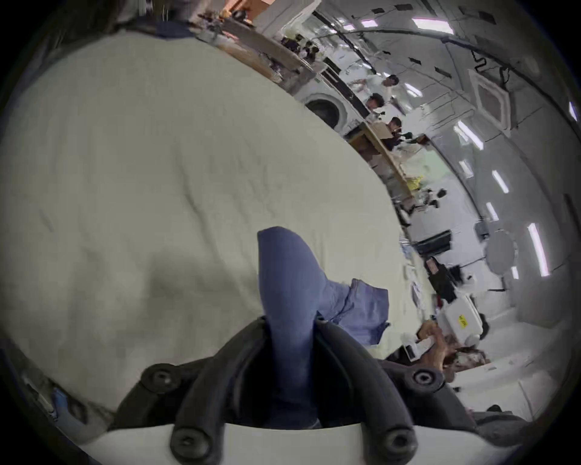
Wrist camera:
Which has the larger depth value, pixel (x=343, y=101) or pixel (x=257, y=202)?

Pixel (x=343, y=101)

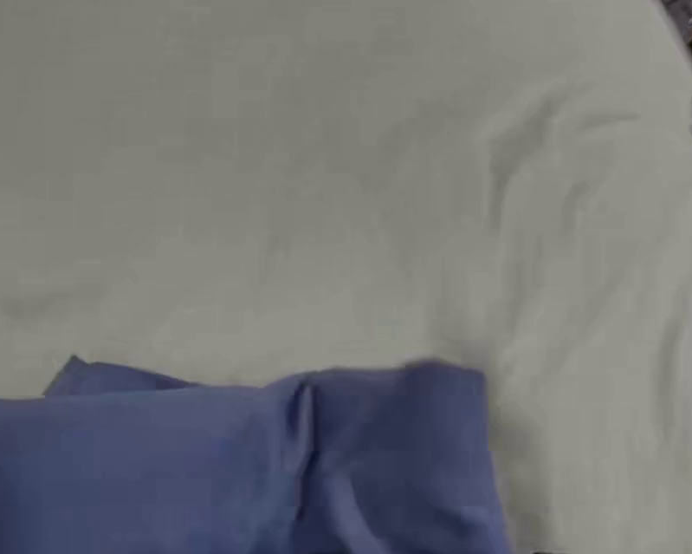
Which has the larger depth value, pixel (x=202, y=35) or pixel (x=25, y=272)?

Pixel (x=202, y=35)

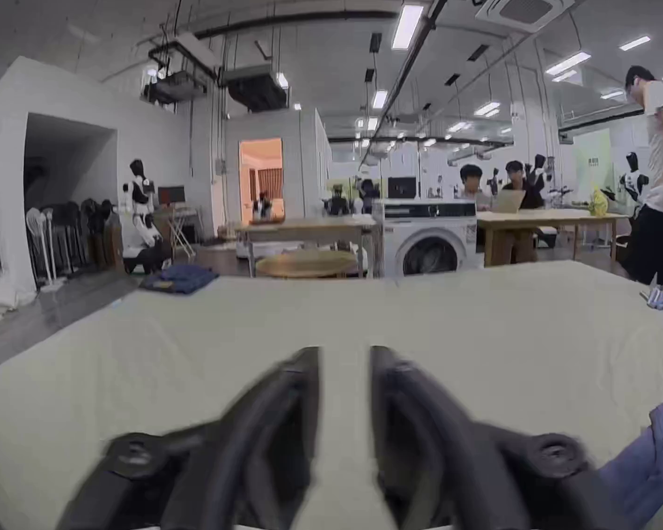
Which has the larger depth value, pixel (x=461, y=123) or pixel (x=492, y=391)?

Pixel (x=461, y=123)

